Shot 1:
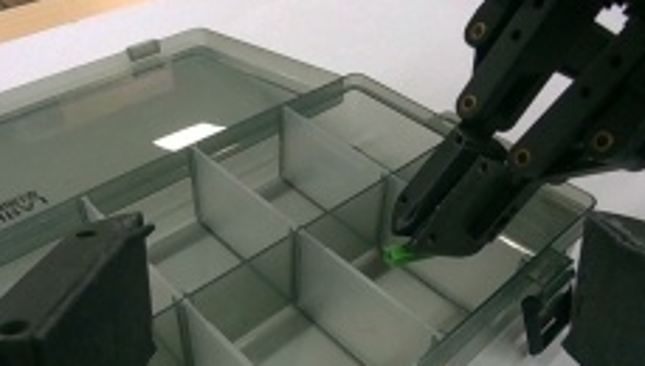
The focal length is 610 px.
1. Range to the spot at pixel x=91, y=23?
around 0.422 m
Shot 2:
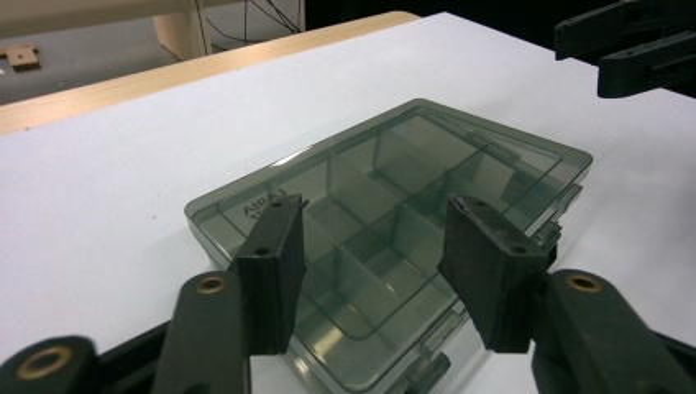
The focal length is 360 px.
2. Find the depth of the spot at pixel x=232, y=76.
around 0.524 m
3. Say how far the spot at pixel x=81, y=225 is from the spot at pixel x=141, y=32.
around 1.604 m
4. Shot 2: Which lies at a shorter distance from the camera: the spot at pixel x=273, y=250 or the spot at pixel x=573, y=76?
the spot at pixel x=273, y=250
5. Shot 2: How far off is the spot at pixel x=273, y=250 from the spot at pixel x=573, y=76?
around 0.553 m
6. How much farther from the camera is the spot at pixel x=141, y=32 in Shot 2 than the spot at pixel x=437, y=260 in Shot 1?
1.321 m
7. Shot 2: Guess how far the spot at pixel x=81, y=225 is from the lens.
around 0.336 m
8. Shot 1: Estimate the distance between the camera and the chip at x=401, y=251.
around 0.200 m
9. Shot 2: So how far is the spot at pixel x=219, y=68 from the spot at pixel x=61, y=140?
around 0.299 m
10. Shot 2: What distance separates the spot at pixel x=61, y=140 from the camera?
around 0.482 m
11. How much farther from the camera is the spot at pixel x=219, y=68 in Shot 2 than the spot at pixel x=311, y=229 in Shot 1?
0.463 m
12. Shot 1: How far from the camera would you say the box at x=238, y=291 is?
around 0.205 m
